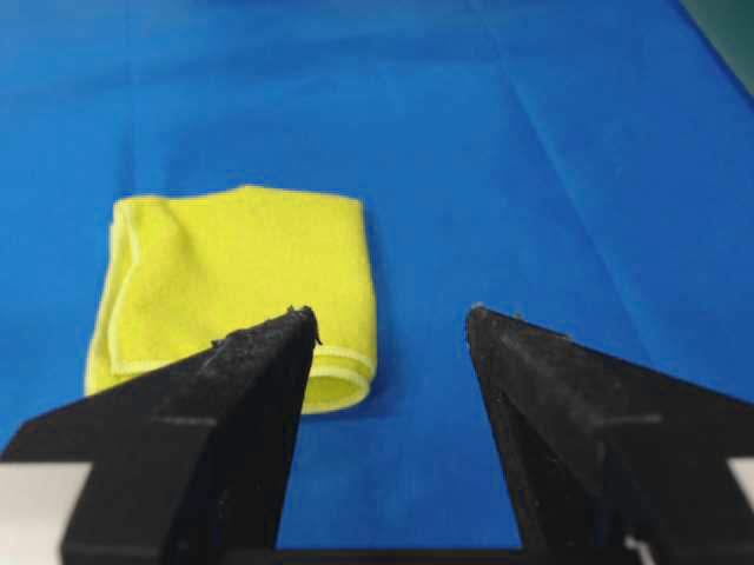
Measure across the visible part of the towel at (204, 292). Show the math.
Physical span: about 14.5 cm
Opposite edges: (103, 284), (374, 308)
Span in the image = sqrt((374 - 103)^2 + (308 - 284)^2) = 272 px
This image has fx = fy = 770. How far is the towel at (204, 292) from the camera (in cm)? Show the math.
Depth = focal length * physical span / span in the image = 770 * 14.5 / 272 = 41.0 cm
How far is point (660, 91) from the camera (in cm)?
56.5
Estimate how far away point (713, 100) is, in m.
0.559
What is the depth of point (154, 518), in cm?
7.6
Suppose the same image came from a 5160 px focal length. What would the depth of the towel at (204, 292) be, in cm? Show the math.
Depth = focal length * physical span / span in the image = 5160 * 14.5 / 272 = 275.1 cm
